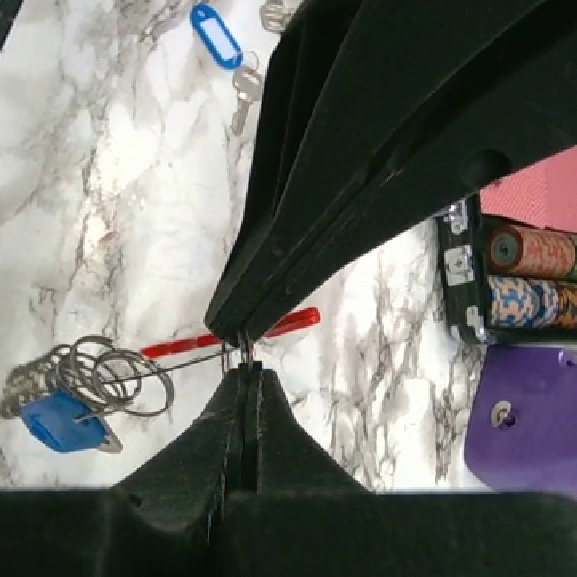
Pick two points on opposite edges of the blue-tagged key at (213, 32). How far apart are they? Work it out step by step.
Physical span ~ 4.8 cm
Edge pixels: (196, 6), (235, 66)
Apparent span = sqrt((235 - 196)**2 + (66 - 6)**2) = 72 px
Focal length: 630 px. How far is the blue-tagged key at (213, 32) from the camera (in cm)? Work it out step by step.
Distance from the camera = focal length * physical span / apparent span = 630 * 4.8 / 72 = 42.0 cm
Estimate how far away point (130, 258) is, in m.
0.374
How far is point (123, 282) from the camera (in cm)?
36.9
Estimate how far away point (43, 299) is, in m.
0.344
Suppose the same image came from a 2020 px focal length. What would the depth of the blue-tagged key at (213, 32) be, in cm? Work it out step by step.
Distance from the camera = focal length * physical span / apparent span = 2020 * 4.8 / 72 = 134.7 cm
